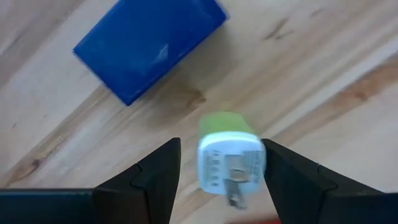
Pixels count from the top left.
(1) Which way, and how far, should the hand shift sideways to be centered on the blue block at pixel 149,47?
Solution: left by 3 cm
(2) In this image, is the green-and-white plug adapter at pixel 229,156 less than 5 cm from the tips of the fingers? Yes or no?
Solution: yes
